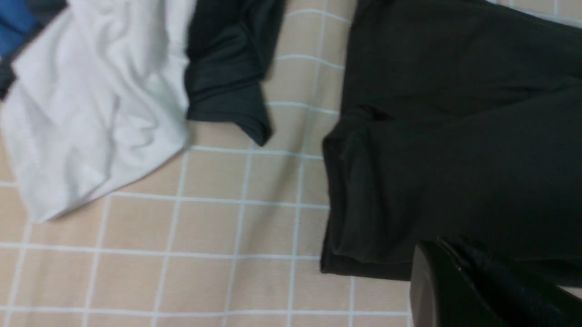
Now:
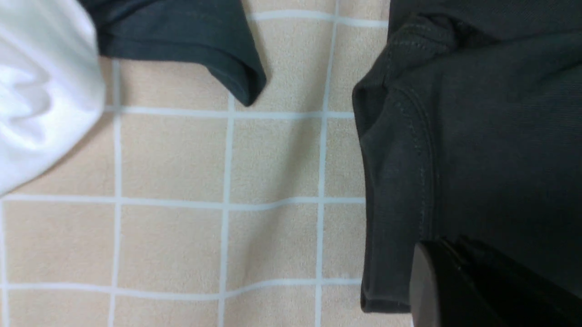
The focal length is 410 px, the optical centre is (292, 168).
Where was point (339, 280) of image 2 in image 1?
[306, 257]
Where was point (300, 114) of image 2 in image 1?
[289, 152]
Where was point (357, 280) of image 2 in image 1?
[317, 257]
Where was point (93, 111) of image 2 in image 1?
[177, 144]
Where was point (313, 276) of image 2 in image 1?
[290, 253]
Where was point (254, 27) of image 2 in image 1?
[268, 108]
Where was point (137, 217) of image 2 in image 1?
[190, 207]
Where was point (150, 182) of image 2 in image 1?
[200, 187]
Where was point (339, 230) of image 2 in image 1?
[308, 225]
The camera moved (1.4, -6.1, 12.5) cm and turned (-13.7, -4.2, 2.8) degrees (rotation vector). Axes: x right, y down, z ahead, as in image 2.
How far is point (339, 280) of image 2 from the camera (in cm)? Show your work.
Match in image 1: (306, 257)
Lens distortion: small
Without the rotation = (306, 257) rotated by (13.7, 4.2, -2.8) degrees = (338, 156)
Shift in y = 156 − 280 = -124 px
Pixels from centre = 156 − 168 = -12 px
Depth = (focal length × move down − pixels from centre × move ahead) ÷ shift = (410 × (-6.1) − (-12) × 12.5) ÷ (-124) = (-2501 − (-150)) ÷ (-124) = -2351 ÷ (-124) = 19.0 cm
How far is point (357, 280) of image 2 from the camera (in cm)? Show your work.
Match in image 1: (317, 257)
Lens distortion: small
Without the rotation = (317, 257) rotated by (13.7, 4.2, -2.8) degrees = (348, 156)
Shift in y = 156 − 280 = -124 px
Pixels from centre = 156 − 168 = -12 px
Depth = (focal length × move down − pixels from centre × move ahead) ÷ shift = (410 × (-6.1) − (-12) × 12.5) ÷ (-124) = (-2501 − (-150)) ÷ (-124) = -2351 ÷ (-124) = 19.0 cm
